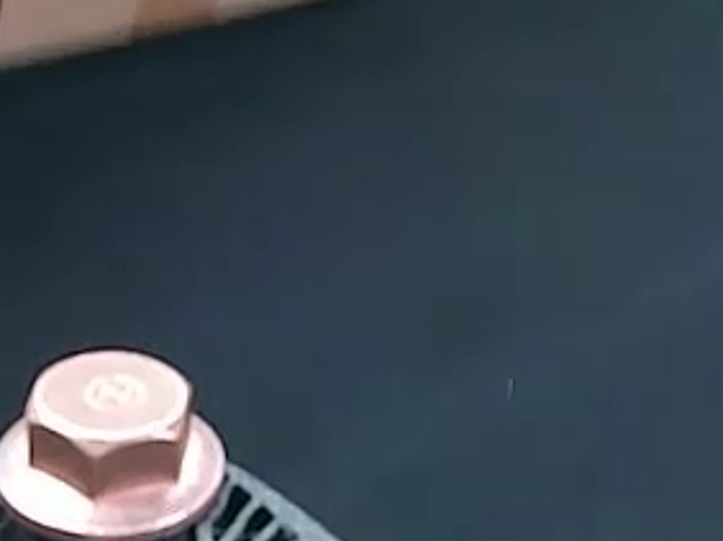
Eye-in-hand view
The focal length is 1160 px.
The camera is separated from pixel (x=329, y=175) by 43.2 centimetres.
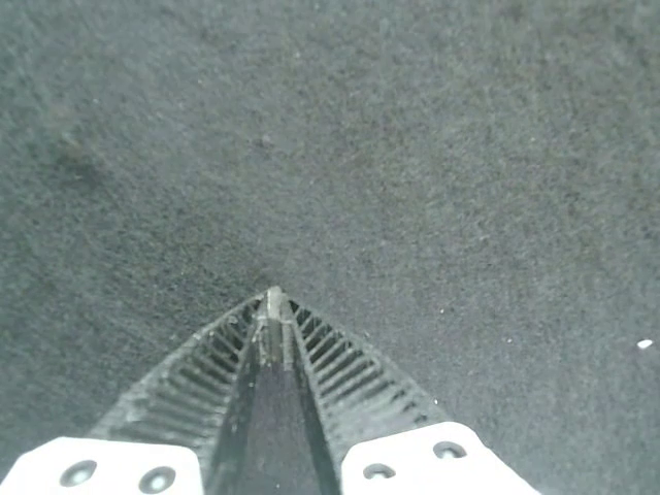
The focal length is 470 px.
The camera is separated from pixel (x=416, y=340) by 12.8 centimetres.
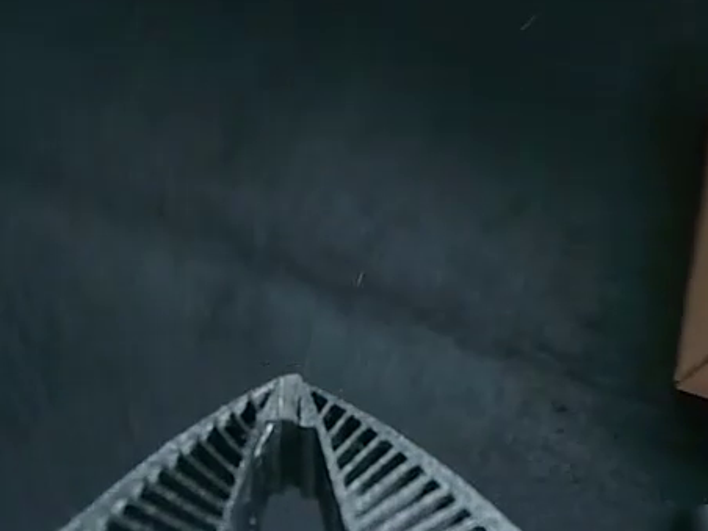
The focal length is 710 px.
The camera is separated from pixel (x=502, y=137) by 26.1 centimetres.
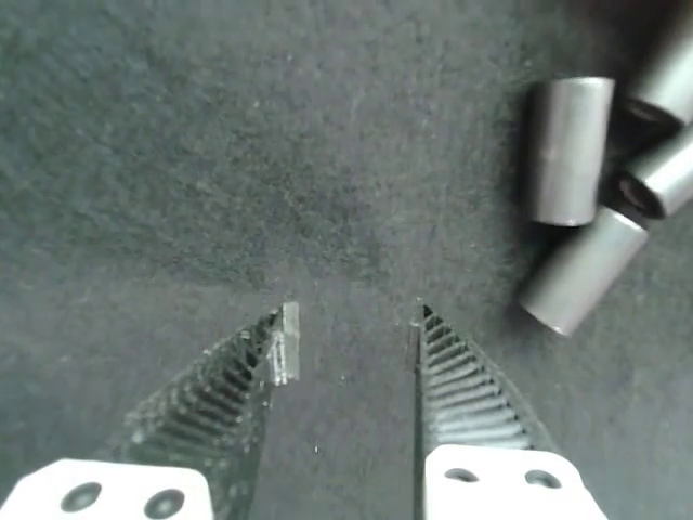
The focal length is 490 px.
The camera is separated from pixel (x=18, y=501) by 6.7 centimetres.
